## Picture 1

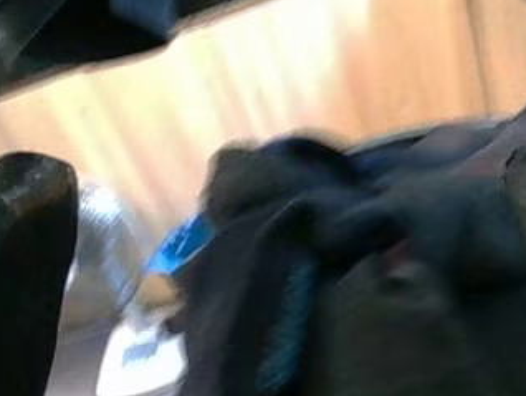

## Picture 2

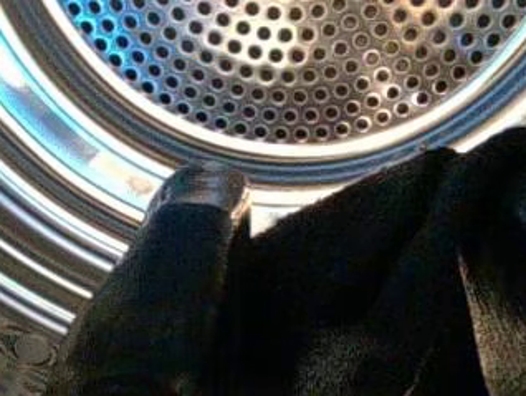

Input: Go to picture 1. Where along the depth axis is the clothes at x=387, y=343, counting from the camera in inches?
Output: Depth: 8.5 inches.
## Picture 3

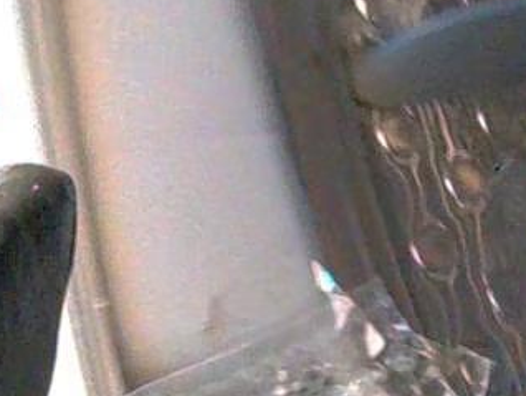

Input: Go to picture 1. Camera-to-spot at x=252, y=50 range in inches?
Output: Estimated at 46.8 inches.
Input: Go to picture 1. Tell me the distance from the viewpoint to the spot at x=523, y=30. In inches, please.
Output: The spot at x=523, y=30 sits about 34.9 inches away.
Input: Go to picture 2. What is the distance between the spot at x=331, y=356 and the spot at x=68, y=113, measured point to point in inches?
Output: About 15.5 inches.
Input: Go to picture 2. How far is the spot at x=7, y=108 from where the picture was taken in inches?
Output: Roughly 16.8 inches from the viewpoint.
